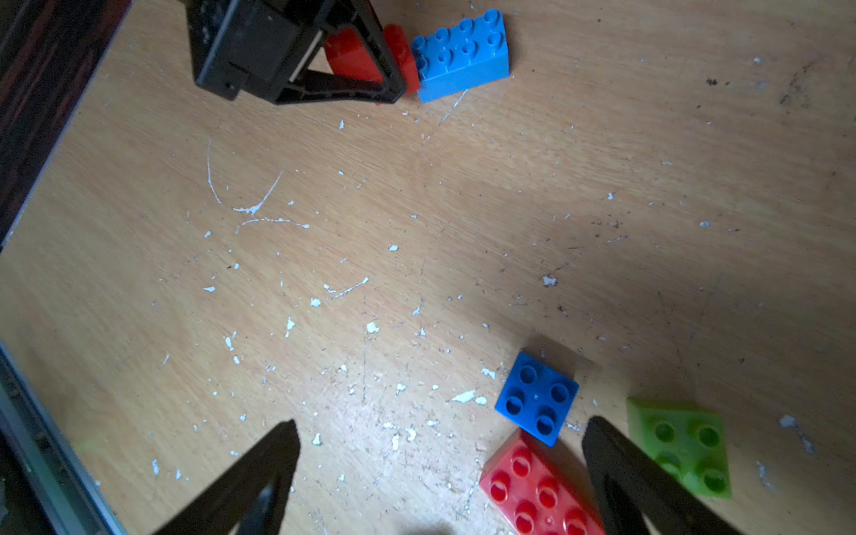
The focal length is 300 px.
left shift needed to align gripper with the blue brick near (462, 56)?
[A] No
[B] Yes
[A] No
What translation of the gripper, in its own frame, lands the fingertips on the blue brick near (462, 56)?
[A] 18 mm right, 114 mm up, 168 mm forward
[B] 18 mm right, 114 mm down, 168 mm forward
[A] 18 mm right, 114 mm up, 168 mm forward
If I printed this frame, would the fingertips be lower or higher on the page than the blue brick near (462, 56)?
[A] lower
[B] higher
[A] lower
